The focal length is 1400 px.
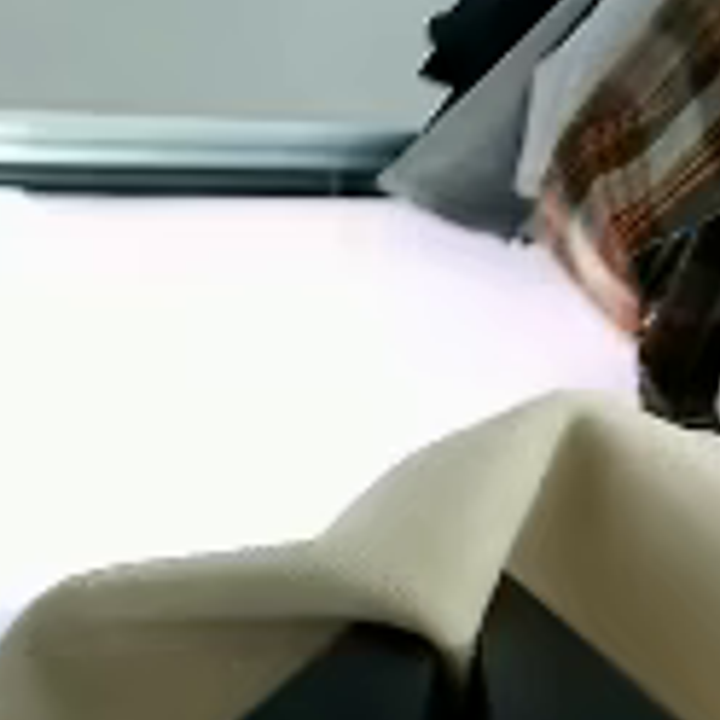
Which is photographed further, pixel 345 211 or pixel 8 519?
pixel 345 211

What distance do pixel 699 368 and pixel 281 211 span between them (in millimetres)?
332

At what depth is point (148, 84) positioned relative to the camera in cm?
111.6

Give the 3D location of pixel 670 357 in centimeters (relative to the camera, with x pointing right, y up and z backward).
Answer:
(23.3, 0.2, -103.8)

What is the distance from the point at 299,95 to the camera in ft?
3.864

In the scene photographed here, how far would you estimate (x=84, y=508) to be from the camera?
0.780 m

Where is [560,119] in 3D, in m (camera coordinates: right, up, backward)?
(0.155, 0.187, -1.081)

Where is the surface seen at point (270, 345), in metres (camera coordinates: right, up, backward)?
(-0.060, 0.010, -0.933)

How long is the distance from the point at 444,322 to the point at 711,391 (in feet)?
0.667

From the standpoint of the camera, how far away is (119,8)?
43.35 inches

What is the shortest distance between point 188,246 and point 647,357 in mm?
351

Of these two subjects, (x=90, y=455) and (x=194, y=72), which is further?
(x=194, y=72)

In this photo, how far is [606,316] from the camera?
107.0 centimetres

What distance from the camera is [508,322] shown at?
1045 millimetres

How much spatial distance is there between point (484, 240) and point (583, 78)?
149 millimetres

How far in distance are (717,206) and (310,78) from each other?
0.395 m

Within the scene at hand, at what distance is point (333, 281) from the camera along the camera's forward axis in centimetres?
100.7

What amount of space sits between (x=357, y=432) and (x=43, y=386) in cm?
19.8

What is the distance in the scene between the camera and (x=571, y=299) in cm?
110.1

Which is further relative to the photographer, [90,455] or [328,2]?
[328,2]

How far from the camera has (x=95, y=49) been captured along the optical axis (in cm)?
109.5
